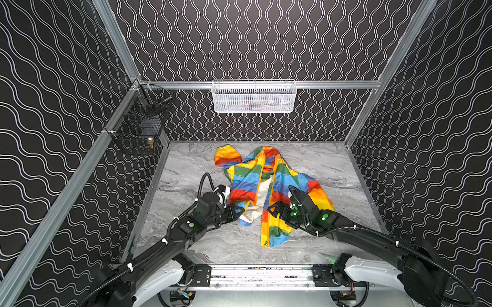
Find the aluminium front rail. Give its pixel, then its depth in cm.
(239, 278), 76.3 cm
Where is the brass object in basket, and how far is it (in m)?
(150, 139), 0.827 m
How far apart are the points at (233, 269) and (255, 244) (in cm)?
13.2
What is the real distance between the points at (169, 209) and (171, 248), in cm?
45.3
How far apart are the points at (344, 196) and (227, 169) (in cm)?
61.7
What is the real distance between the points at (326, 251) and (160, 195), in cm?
83.4
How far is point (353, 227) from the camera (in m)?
0.53
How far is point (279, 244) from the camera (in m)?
0.82
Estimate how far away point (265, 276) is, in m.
0.77
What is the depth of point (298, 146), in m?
1.21
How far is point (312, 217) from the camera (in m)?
0.62
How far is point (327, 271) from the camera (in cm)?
77.1
